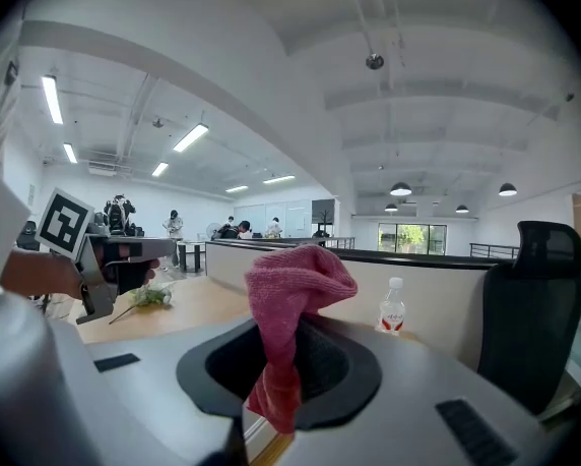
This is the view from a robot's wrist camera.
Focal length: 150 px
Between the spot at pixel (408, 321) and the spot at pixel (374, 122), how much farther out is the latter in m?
2.30 m.
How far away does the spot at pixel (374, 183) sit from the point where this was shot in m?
5.10 m.
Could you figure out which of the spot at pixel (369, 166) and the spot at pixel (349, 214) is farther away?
The spot at pixel (349, 214).
